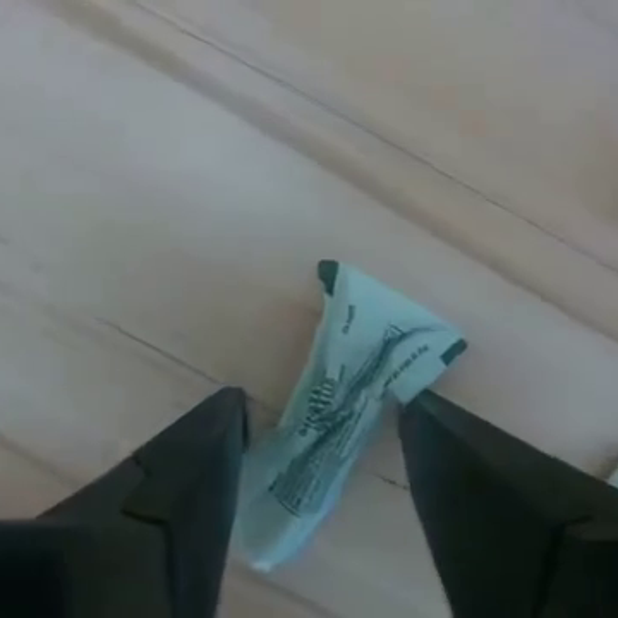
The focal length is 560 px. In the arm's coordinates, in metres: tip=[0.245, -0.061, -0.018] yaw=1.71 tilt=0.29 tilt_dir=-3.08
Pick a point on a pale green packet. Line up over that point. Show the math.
Pale green packet: pixel (387, 345)
Where the gripper would land: (320, 407)
Error right in the image ≈ 0.011 m
Error up in the image ≈ 0.013 m
Image right, in the arm's axes = (cos(yaw), sin(yaw)) = (cos(1.71), sin(1.71)) = (-0.139, 0.990)
Image up, in the arm's axes = (-sin(yaw), cos(yaw)) = (-0.990, -0.139)
Move = error right × image right + error up × image up = 0.011 × (-0.139, 0.990) + 0.013 × (-0.990, -0.139) = (-0.014, 0.009) m
Target = tip + move = (0.245, -0.061) + (-0.014, 0.009) = (0.231, -0.052) m
Distance to move = √((-0.014)² + 0.009²) = 0.017 m
Already lined up (within 0.02 m)? 0.017 < 0.02, so yes
